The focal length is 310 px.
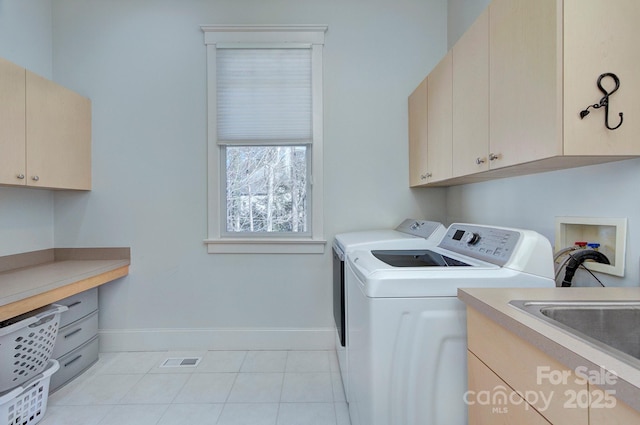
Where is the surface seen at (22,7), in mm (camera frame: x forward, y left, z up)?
(2207, 2090, 1440)

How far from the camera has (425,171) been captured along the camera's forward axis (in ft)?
6.94

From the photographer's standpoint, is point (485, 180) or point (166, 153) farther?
point (166, 153)

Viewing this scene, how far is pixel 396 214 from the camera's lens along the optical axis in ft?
8.16

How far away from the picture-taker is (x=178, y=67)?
2.45 meters

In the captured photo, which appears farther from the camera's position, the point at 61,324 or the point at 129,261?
the point at 129,261

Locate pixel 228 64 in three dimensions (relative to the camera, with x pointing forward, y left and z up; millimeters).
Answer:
(2443, 712, 1151)

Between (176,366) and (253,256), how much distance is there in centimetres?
92

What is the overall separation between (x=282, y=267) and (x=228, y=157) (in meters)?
0.98

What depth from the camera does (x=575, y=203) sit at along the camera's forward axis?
1279 mm

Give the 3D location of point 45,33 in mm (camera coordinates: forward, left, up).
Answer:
(2389, 2087, 1361)

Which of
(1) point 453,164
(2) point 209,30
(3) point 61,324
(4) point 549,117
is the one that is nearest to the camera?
(4) point 549,117

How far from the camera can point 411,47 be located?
246 cm

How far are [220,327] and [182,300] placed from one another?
0.37 metres

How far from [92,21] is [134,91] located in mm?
632

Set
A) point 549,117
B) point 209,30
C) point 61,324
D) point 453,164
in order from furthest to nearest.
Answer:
point 209,30
point 61,324
point 453,164
point 549,117

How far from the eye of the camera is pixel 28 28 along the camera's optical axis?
2.25 m

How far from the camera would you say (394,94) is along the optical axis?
2471mm

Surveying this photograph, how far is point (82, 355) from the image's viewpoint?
2156 millimetres

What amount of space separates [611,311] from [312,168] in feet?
6.32

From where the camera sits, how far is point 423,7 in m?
2.46

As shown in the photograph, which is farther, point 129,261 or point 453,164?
point 129,261

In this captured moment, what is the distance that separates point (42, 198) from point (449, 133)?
2.88m
